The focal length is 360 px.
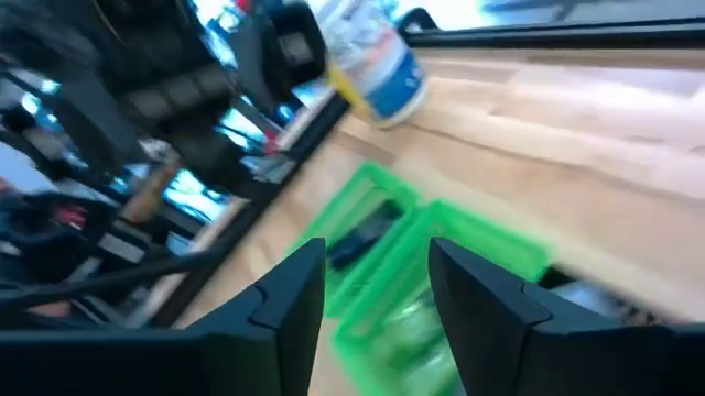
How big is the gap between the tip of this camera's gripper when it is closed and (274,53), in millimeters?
167

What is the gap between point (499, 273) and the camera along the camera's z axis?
0.260ft

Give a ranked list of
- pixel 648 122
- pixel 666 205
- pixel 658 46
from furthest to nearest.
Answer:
pixel 658 46 → pixel 648 122 → pixel 666 205

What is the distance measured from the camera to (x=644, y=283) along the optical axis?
0.227 meters

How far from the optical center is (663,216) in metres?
0.240

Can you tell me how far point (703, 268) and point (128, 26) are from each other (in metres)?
0.375

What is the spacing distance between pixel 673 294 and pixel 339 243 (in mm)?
289

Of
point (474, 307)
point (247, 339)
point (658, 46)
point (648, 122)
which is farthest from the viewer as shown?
point (658, 46)

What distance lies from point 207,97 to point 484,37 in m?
0.392

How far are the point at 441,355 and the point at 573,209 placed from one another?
0.508ft

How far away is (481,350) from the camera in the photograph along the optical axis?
7.5cm

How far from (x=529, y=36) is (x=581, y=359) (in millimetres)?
454

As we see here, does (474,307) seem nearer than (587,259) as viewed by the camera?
Yes

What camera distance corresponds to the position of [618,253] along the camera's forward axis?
0.807 ft

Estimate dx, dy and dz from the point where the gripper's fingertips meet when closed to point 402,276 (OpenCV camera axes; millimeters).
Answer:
(35, 52, 202)

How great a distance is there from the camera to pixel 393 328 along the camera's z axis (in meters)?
0.269

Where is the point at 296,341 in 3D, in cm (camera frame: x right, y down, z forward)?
(-1.0, 2.8, 6.9)

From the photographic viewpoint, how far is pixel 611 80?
322 mm

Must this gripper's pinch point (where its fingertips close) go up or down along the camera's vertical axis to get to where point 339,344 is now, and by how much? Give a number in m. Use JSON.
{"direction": "down", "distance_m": 0.104}

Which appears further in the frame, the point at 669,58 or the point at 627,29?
the point at 627,29

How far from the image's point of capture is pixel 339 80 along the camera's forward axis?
47.1cm

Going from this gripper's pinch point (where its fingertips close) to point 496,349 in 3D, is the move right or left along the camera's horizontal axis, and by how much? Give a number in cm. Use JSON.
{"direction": "right", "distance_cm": 1.8}

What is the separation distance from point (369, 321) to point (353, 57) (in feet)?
1.006

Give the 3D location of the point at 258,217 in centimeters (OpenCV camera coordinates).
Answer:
(-16.4, 3.9, 64.1)

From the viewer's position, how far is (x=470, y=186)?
1.199 feet

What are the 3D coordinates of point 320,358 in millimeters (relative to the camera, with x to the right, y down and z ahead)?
(-32, 169, 372)

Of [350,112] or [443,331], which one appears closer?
[443,331]
